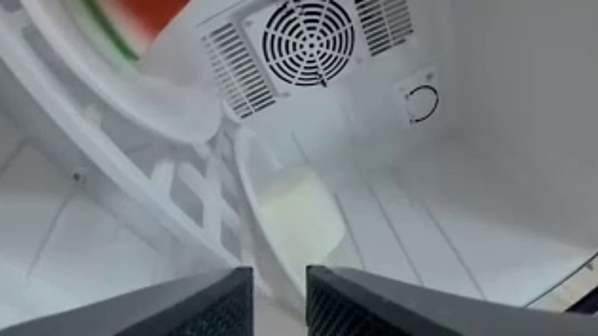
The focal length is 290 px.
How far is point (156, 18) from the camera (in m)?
0.10
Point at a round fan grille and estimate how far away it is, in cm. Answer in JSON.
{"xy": [310, 33], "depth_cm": 22.9}
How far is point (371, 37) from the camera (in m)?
0.25
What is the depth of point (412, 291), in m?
0.08
